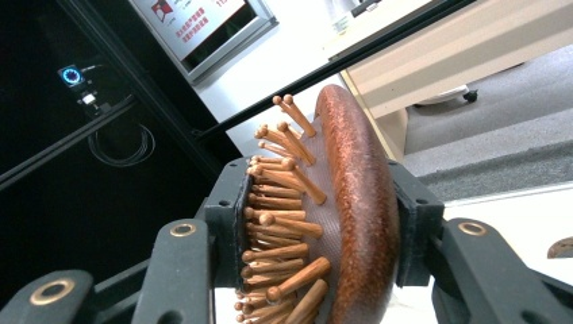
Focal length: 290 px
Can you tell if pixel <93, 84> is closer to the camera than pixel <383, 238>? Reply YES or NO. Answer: NO
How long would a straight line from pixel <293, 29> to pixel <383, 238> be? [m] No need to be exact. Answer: roughly 1.3m
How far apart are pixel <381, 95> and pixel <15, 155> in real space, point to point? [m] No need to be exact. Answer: 1.4m
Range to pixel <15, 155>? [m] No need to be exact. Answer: I'd say 1.0m.
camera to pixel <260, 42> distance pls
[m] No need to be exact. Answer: The camera is 1.3m from pixel <260, 42>.
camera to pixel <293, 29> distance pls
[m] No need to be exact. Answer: Estimated at 1.2m.
